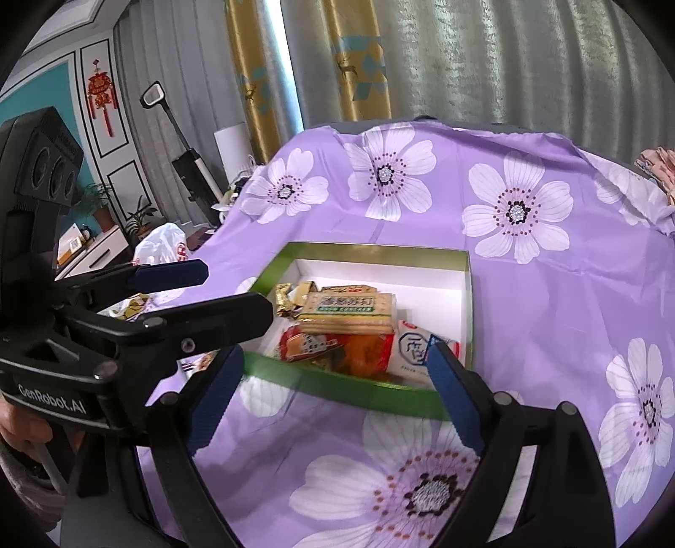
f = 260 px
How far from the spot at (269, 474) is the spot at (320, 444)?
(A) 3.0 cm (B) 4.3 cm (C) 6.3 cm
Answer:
C
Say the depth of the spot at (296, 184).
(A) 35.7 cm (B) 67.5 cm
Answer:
B
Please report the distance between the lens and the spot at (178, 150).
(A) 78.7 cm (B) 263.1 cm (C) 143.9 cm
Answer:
C
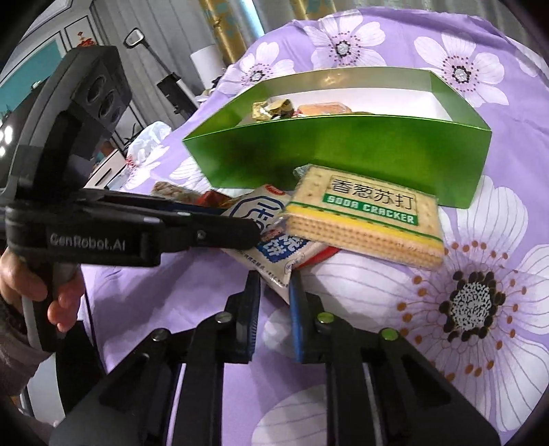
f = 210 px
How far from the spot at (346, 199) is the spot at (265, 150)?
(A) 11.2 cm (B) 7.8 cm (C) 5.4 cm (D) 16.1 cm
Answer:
B
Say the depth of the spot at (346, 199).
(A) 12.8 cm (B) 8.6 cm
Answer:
A
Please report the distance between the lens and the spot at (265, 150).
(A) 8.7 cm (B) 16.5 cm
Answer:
B
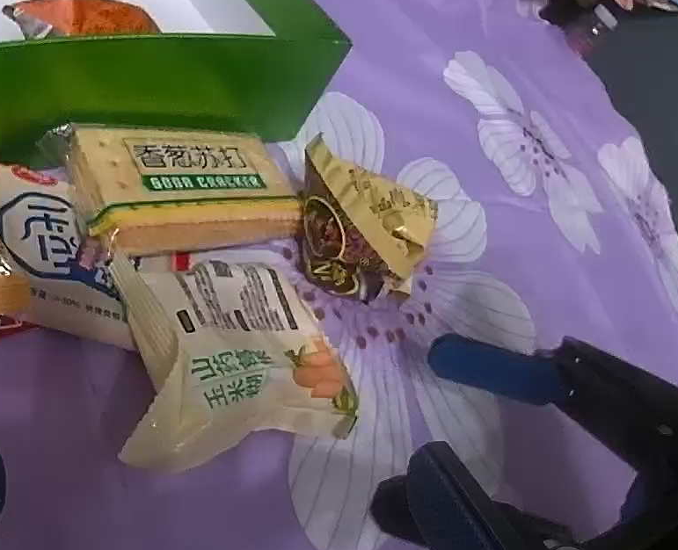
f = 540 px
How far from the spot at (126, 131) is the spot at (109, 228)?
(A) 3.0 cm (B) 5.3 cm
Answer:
B
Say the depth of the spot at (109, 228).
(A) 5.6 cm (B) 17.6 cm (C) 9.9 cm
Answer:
B
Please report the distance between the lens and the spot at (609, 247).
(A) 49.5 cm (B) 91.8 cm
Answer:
A
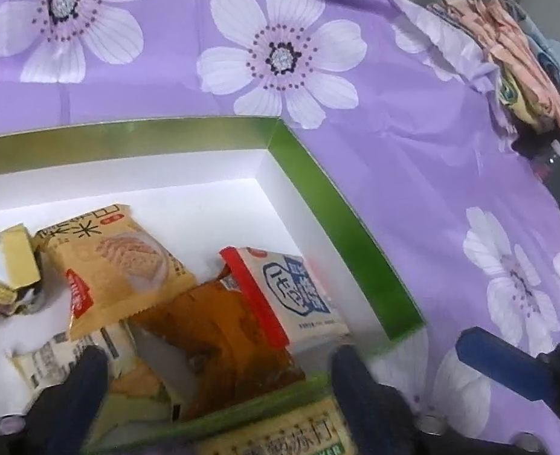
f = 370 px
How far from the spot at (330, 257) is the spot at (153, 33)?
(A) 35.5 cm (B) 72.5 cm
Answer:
A
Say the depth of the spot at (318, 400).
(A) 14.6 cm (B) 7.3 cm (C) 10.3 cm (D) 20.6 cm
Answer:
D
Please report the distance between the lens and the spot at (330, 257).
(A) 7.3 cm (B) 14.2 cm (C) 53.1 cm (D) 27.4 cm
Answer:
D
